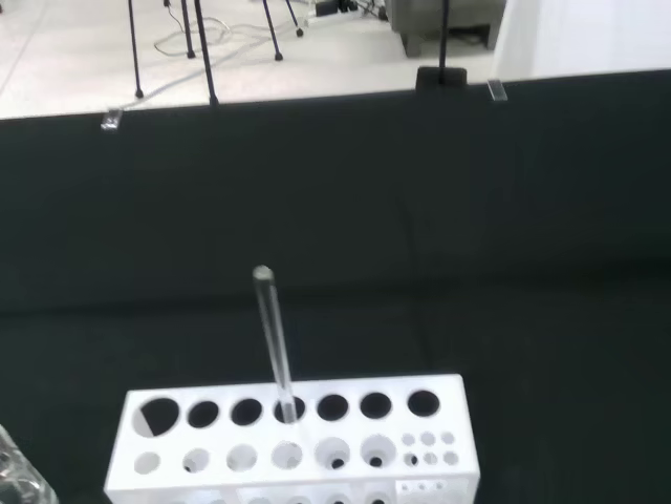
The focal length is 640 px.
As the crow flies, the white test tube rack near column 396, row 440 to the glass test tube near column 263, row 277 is 17.0 centimeters.
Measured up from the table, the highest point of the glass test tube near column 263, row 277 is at 24.7 centimeters.
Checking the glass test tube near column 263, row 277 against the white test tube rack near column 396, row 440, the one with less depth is the glass test tube.
